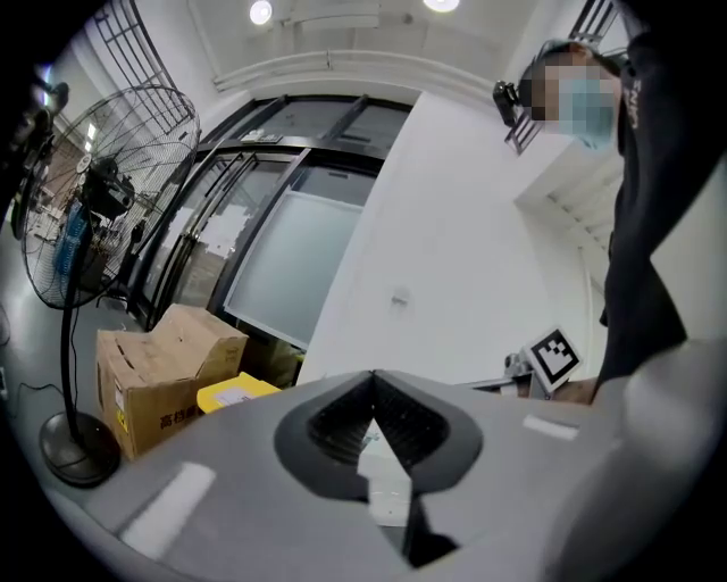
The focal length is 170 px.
Depth reading at pixel (x=442, y=233)?
Answer:
Measured from the camera, pixel (x=442, y=233) is 101.8 cm away.
Depth reading at pixel (x=208, y=327)?
Answer:
Measured from the camera, pixel (x=208, y=327) is 72.5 cm away.
Depth reading at pixel (x=298, y=147)?
Answer:
Measured from the camera, pixel (x=298, y=147) is 146.7 cm away.
Depth reading at pixel (x=217, y=334)?
Answer:
Measured from the camera, pixel (x=217, y=334) is 71.8 cm away.
Depth reading at pixel (x=351, y=213)?
Answer:
Measured from the camera, pixel (x=351, y=213) is 140.6 cm away.
Depth reading at pixel (x=415, y=206)?
Answer:
Measured from the camera, pixel (x=415, y=206) is 105.4 cm away.
